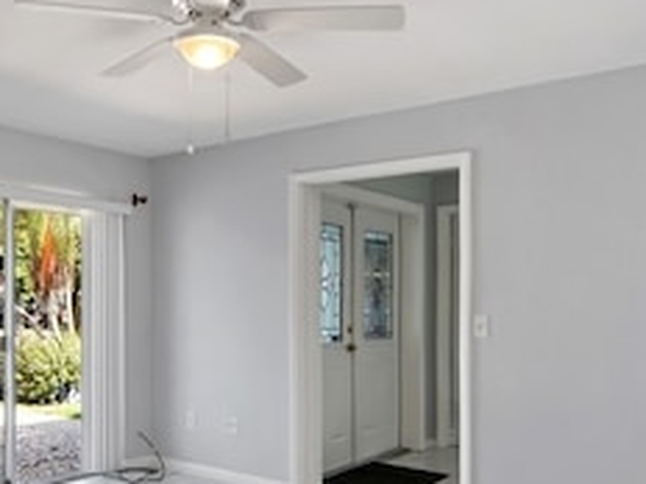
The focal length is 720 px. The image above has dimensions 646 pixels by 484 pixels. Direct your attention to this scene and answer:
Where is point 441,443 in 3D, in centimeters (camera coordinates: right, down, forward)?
(93, 171, 629)

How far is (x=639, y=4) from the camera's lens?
10.0ft

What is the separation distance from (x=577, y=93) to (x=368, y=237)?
217 cm

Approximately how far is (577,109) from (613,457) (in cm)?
173

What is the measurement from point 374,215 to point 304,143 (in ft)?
4.11

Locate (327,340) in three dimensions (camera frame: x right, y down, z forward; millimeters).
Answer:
(-19, 726, 5295)

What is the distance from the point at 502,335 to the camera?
13.5 feet

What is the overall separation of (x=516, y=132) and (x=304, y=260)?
5.08ft

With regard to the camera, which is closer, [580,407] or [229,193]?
[580,407]

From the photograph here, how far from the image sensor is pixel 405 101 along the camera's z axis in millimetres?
4291

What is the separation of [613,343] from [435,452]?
2.66 m

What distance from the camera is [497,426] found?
409 centimetres

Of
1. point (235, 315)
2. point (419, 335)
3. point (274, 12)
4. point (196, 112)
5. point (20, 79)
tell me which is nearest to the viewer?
point (274, 12)

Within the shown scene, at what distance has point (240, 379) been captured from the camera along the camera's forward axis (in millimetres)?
4982

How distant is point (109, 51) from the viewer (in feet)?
10.3

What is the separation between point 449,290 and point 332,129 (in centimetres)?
216

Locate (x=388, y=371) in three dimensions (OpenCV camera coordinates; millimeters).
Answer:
(468, 1061, 5999)

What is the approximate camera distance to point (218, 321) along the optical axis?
16.8 feet

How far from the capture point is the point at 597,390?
3848 millimetres

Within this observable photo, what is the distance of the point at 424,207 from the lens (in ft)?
20.5

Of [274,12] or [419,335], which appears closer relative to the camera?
[274,12]

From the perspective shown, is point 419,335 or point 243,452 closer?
point 243,452

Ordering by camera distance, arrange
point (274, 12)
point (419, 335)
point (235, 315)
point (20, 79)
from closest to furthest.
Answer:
point (274, 12)
point (20, 79)
point (235, 315)
point (419, 335)
